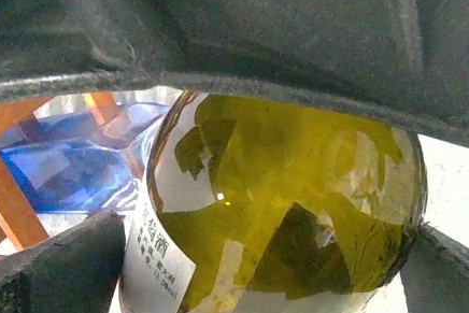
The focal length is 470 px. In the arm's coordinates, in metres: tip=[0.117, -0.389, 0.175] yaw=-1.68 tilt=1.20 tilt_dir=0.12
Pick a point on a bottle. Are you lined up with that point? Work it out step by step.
Bottle: at (274, 225)
Where the gripper would land if lowered straight down: (259, 223)
Offset right in the picture ≈ 0.030 m
Offset up in the picture ≈ -0.007 m
Picture right, in the arm's axes = (cos(yaw), sin(yaw)) = (cos(-1.68), sin(-1.68)) = (-0.109, -0.994)
Picture up, in the arm's axes = (-sin(yaw), cos(yaw)) = (0.994, -0.109)
Move = offset right × picture right + offset up × picture up = 0.030 × (-0.109, -0.994) + (-0.007) × (0.994, -0.109) = (-0.010, -0.029) m
Target = tip + move = (0.117, -0.389) + (-0.010, -0.029) = (0.107, -0.418) m
Length of the move = √((-0.010)² + (-0.029)²) = 0.031 m
Lined up (within 0.02 m)? 0.031 ≥ 0.02, so no
